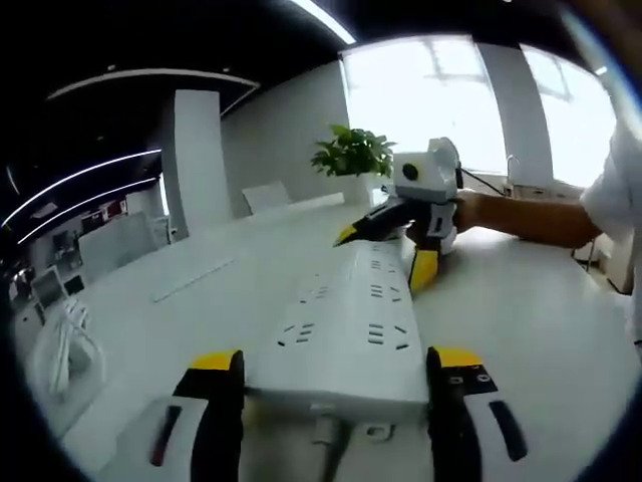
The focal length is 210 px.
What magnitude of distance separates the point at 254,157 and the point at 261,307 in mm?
3293

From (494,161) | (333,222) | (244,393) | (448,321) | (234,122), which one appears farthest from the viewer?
(234,122)

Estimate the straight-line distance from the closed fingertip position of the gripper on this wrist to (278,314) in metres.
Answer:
0.076

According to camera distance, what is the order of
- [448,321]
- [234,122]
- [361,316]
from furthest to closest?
[234,122], [448,321], [361,316]

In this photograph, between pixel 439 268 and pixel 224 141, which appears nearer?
pixel 439 268

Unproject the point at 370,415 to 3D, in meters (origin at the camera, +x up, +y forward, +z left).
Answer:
(-0.065, 0.065, -0.016)

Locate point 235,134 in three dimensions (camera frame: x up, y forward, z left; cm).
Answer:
(196.8, 290.3, 158.2)

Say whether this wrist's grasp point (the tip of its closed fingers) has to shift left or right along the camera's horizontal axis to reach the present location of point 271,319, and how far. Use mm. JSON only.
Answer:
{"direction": "left", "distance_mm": 50}

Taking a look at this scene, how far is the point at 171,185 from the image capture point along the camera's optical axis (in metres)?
2.007

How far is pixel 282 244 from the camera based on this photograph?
0.415 m

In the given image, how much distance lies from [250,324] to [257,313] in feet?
0.058

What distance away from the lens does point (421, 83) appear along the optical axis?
1.639 metres

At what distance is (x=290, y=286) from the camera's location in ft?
0.776

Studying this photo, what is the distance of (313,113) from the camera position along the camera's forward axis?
90.60 inches

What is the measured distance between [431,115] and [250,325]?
2.525 meters

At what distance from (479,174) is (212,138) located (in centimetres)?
316.5

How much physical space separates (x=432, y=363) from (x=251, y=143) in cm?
350.0

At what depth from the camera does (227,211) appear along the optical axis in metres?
2.567

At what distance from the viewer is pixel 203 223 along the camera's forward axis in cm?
227.8

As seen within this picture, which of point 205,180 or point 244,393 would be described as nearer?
point 244,393

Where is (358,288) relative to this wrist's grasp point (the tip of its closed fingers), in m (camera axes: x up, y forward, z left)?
(0.025, 0.023, -0.023)

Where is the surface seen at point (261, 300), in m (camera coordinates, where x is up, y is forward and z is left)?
(-0.052, 0.214, 0.073)

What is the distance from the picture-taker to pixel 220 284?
264 millimetres

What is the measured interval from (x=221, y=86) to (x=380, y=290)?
3385mm

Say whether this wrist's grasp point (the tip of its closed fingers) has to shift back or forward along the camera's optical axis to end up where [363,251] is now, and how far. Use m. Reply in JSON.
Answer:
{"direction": "forward", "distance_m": 0.094}

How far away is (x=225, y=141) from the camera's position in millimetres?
3041

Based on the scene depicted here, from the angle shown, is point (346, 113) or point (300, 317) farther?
point (346, 113)
